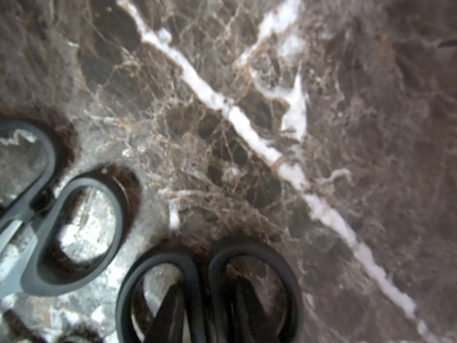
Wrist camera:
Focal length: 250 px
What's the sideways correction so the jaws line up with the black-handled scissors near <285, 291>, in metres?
right: 0.031

